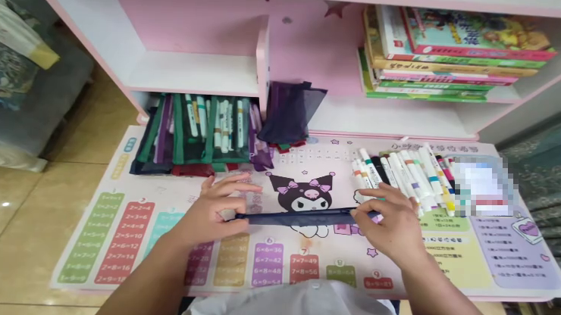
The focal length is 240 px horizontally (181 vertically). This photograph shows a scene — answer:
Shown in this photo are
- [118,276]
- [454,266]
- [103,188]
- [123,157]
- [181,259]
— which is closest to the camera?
[181,259]

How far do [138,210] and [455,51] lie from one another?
58.1 centimetres

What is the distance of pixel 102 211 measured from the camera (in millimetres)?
395

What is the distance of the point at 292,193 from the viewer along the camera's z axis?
1.433 feet

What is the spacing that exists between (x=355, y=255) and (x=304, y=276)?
0.315 feet

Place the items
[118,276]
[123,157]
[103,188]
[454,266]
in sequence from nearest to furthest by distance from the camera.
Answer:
[118,276]
[454,266]
[103,188]
[123,157]

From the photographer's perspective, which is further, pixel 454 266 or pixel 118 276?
pixel 454 266

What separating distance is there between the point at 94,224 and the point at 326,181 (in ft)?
1.375

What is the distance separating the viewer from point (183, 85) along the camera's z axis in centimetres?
47.8

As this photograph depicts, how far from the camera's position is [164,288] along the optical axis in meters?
0.276

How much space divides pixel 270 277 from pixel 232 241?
0.097 meters

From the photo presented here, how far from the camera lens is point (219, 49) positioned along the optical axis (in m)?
0.523

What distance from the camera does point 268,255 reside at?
358mm

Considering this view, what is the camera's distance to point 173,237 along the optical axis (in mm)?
290

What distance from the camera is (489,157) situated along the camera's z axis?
20.54 inches

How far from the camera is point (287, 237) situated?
1.249 ft

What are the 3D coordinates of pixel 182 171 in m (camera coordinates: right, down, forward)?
(-0.179, 0.035, 0.435)

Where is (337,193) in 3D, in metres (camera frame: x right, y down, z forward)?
(0.110, 0.094, 0.443)

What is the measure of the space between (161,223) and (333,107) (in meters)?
0.497

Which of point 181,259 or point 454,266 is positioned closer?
point 181,259

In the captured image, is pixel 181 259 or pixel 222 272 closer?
pixel 181 259

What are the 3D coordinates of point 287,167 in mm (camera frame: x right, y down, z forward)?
(15, 28, 476)

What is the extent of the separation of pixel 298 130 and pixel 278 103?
0.117m
